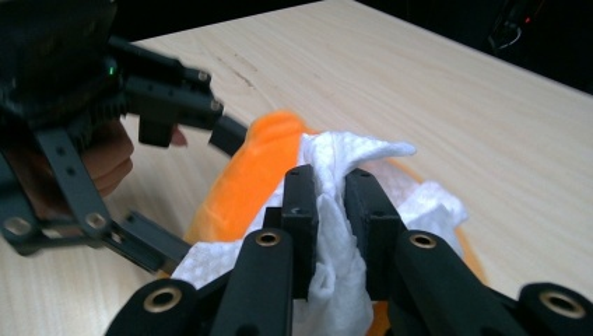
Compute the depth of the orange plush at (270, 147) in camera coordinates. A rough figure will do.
~13 cm

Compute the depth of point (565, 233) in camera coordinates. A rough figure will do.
~23 cm

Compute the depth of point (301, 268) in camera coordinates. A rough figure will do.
~8 cm

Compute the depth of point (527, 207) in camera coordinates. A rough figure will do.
~25 cm

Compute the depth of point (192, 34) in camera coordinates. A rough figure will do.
~47 cm

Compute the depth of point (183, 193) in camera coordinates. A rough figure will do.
~24 cm

